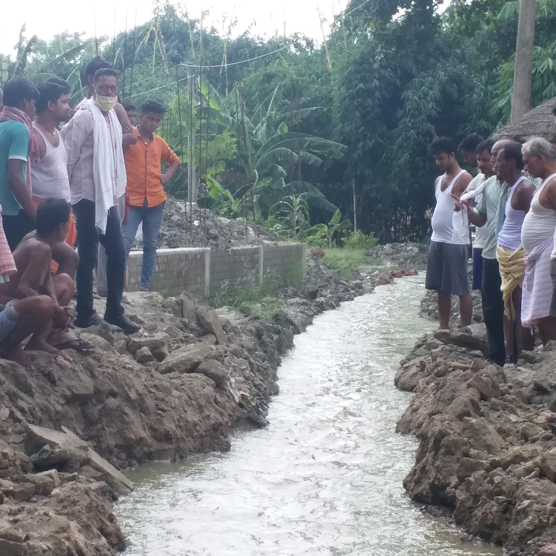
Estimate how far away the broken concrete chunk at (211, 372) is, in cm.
784.0
